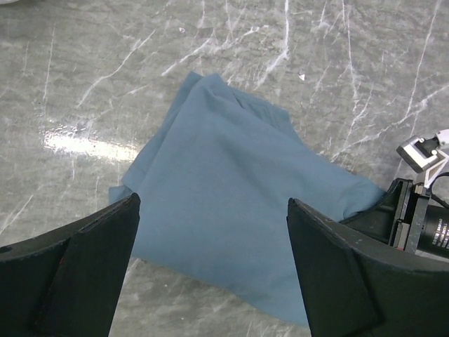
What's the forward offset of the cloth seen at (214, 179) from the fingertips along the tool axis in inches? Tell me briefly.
Roughly 4.8 inches ahead of the tips.

